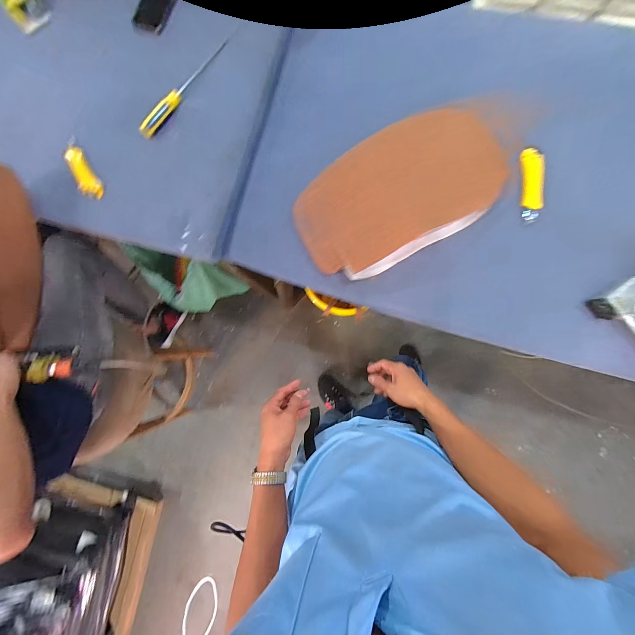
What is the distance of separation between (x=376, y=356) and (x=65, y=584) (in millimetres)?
1410

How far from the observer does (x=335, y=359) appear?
4.465 feet

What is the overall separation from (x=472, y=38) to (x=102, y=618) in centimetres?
233.3

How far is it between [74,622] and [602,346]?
1.783 m

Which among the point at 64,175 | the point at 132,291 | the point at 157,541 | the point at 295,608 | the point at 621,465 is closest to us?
the point at 295,608

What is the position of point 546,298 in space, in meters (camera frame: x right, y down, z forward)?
(0.521, -0.042, 0.639)

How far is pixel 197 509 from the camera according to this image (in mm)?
1373

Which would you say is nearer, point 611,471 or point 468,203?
point 468,203

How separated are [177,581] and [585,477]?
1.908m

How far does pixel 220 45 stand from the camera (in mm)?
651

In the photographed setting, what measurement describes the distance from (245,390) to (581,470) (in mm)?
1553

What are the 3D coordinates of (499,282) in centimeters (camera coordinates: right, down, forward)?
(41.2, -7.9, 63.6)

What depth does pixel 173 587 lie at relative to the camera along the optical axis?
1.319 meters

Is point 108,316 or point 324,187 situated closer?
point 324,187

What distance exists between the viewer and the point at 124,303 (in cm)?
89.9

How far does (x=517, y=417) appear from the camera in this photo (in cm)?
131.1

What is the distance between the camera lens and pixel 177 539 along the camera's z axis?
4.444 feet

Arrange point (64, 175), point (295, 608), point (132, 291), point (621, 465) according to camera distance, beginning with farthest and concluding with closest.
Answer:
point (621, 465) > point (132, 291) > point (64, 175) > point (295, 608)

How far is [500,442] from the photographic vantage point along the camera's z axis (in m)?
1.328

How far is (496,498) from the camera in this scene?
345 mm

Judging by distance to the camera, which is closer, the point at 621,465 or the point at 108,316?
the point at 108,316

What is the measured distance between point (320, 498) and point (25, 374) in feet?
2.096

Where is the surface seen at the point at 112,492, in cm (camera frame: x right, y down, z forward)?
(-96.1, 82.2, 132.0)
